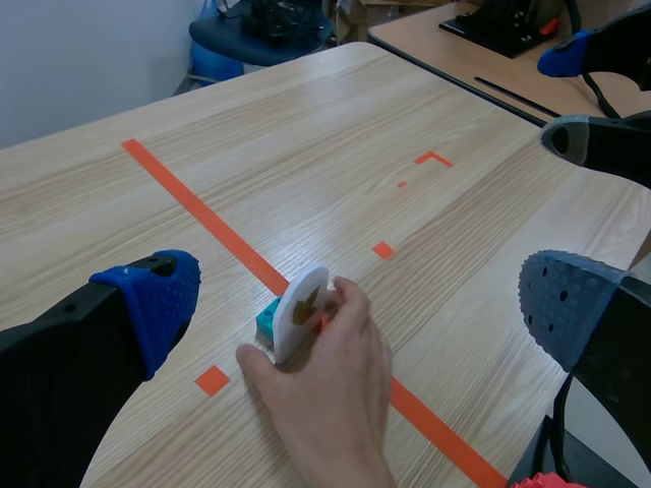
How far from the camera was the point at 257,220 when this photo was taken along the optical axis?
43.3 centimetres

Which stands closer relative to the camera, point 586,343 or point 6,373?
point 6,373

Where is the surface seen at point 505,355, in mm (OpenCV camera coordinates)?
(160, 94, 361)

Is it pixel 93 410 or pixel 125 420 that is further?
pixel 125 420

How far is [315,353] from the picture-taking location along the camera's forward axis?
277 millimetres

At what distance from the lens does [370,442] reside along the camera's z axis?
246mm

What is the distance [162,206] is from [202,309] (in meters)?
0.141

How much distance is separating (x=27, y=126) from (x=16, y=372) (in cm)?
126.7

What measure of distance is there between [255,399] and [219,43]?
143.4cm

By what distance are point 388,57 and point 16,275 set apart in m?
0.683

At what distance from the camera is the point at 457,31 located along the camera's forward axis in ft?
2.884

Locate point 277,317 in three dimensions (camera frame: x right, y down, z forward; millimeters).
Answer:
(-37, 47, 287)

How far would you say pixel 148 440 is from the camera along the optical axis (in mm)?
277

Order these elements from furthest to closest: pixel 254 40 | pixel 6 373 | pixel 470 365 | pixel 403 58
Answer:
pixel 254 40 > pixel 403 58 > pixel 470 365 > pixel 6 373

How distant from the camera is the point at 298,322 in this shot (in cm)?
31.5

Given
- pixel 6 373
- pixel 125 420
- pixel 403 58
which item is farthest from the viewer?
pixel 403 58

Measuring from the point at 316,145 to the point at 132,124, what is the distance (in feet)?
0.789

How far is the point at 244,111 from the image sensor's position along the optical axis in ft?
1.864

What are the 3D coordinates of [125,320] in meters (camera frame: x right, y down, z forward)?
(-0.045, 0.015, 0.088)

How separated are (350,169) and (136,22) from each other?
1.230 metres

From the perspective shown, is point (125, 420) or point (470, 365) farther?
point (470, 365)

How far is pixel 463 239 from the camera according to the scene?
17.96 inches

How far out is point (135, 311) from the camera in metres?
0.089
